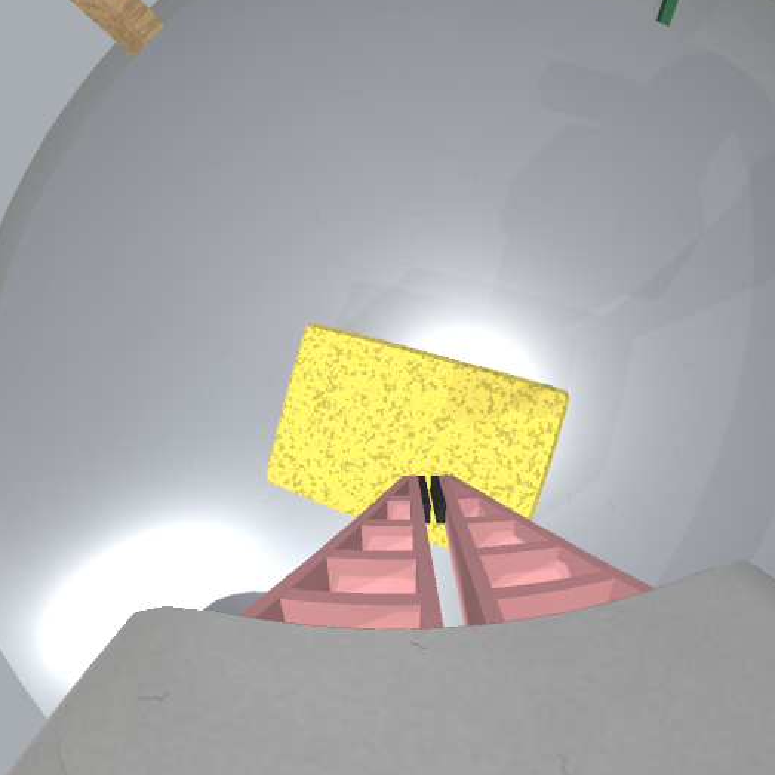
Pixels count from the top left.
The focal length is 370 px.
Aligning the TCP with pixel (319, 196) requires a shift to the left.
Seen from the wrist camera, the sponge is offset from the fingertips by 5 mm left.
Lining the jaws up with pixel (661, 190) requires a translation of 134 mm right and 126 mm up.
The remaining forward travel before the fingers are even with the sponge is 27 mm.
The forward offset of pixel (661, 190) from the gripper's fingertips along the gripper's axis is 55 mm.
